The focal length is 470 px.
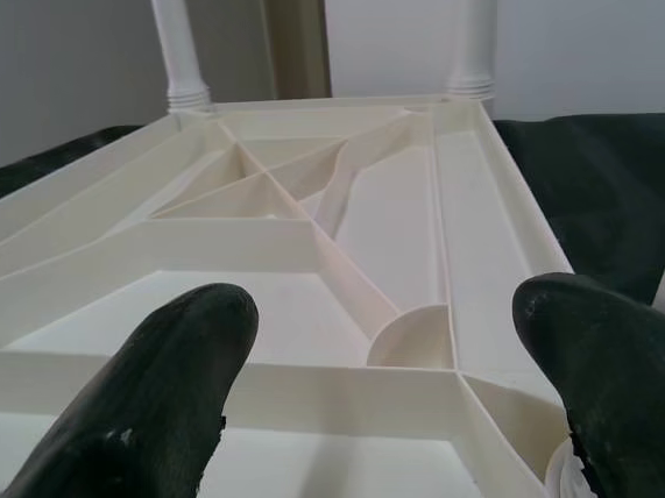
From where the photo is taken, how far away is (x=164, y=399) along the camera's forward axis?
0.065m

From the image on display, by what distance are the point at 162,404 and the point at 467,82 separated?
477 mm

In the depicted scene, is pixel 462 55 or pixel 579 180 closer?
pixel 579 180

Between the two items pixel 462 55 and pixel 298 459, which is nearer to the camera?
pixel 298 459

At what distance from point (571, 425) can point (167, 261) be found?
20.7cm

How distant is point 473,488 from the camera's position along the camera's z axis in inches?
4.88

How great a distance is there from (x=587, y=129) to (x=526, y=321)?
44.8cm

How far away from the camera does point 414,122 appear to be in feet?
1.522

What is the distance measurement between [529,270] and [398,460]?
10.3 centimetres

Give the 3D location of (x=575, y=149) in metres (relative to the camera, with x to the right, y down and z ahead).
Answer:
(0.217, -0.089, 0.411)

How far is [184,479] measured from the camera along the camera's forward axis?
0.222 ft

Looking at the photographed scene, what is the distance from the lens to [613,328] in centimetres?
7.1

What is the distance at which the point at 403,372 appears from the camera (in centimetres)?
13.4

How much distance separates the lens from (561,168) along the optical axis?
37.1 centimetres

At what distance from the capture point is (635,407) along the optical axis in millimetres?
64

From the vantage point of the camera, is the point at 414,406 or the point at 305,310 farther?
the point at 305,310

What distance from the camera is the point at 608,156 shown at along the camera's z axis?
0.388m

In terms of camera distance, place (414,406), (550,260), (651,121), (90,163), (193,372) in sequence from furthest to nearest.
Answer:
(651,121), (90,163), (550,260), (414,406), (193,372)

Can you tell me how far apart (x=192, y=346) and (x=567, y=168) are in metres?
0.371

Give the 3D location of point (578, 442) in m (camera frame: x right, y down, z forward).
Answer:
(0.042, 0.033, 0.078)

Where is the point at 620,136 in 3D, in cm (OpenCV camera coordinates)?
(27.1, -10.6, 43.3)

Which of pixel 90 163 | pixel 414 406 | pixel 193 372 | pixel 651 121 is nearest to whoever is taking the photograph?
pixel 193 372

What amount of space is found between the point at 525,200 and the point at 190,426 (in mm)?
215
